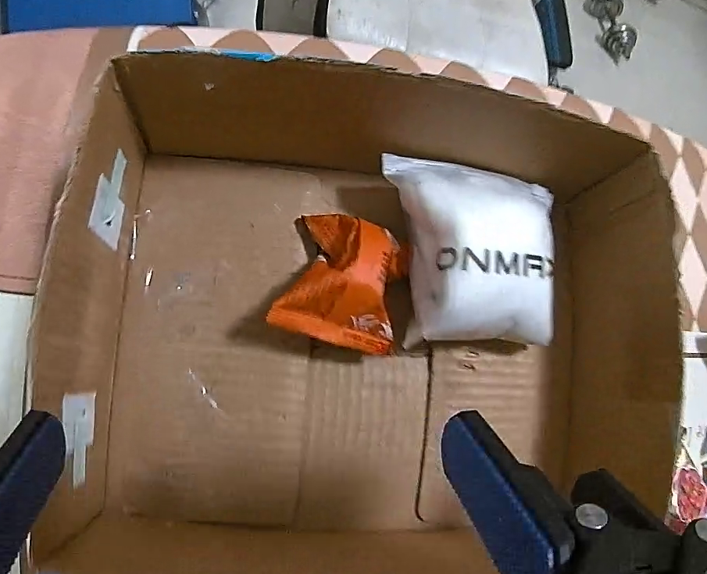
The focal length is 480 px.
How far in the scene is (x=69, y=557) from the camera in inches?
6.54

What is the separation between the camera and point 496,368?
12.43 inches

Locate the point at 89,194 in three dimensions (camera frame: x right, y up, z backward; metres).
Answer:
(-0.124, 0.045, -0.200)

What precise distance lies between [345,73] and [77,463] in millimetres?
239

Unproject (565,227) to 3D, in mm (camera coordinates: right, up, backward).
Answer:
(169, 44, -348)

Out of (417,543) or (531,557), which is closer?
(531,557)

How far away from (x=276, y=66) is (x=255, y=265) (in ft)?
0.41

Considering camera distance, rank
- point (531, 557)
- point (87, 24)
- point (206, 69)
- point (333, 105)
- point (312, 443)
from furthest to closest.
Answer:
point (87, 24) → point (312, 443) → point (333, 105) → point (206, 69) → point (531, 557)

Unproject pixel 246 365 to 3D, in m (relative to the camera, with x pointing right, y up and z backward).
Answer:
(-0.063, -0.047, -0.280)

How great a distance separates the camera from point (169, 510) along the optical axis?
252mm

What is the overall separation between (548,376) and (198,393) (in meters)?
0.24

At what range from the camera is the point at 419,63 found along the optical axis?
34.7 centimetres

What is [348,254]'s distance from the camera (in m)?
0.26

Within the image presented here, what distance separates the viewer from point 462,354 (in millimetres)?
312

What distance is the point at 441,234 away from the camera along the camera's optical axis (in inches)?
10.27

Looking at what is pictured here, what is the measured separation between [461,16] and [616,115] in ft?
1.54

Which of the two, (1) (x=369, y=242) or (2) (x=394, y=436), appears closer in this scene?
(1) (x=369, y=242)

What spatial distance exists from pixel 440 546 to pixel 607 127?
0.865ft

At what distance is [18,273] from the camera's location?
0.26 metres

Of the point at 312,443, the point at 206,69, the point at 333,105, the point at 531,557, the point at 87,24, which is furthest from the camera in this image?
the point at 87,24

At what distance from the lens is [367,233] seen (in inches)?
10.35

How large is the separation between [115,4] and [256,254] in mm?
540

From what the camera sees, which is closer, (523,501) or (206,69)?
(523,501)
